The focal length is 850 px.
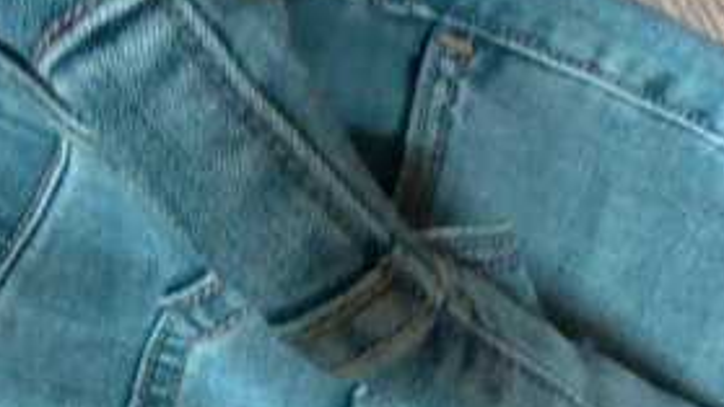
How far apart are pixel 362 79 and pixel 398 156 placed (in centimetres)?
1.9

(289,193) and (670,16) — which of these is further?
(670,16)

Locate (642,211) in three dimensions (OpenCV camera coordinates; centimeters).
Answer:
(7.1, 0.2, 20.9)

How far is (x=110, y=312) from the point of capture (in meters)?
0.197

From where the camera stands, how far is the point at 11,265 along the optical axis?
0.193m

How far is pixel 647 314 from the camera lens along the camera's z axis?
0.703 ft

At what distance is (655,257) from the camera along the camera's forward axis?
21.1cm

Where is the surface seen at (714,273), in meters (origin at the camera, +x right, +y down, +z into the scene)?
(0.092, 0.018, 0.212)

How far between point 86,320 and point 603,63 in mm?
134

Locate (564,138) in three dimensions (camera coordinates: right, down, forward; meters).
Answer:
(0.050, -0.016, 0.205)

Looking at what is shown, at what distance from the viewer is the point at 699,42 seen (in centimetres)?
19.8

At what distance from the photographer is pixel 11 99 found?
0.189 meters

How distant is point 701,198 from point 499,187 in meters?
0.053

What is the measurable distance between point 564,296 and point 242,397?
0.084 m

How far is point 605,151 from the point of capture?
20.6 centimetres

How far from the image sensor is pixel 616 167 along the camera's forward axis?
0.207 meters

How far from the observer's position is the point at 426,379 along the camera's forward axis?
0.179 m

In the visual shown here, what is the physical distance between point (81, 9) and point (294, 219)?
52 mm
